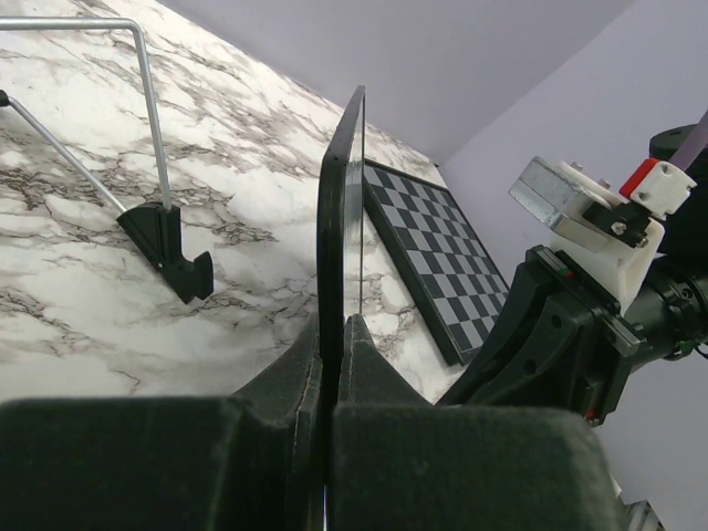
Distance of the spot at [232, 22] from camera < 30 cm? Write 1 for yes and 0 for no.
0
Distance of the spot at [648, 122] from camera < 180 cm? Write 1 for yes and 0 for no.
1
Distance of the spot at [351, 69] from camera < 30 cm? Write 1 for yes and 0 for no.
0
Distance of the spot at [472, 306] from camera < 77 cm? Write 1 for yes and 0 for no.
1
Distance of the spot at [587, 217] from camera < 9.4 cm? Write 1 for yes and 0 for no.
0
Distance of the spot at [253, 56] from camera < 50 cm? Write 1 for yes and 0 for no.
0
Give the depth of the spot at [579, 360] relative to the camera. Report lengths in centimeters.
22.8 cm.
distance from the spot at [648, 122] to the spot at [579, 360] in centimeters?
70.8 cm.
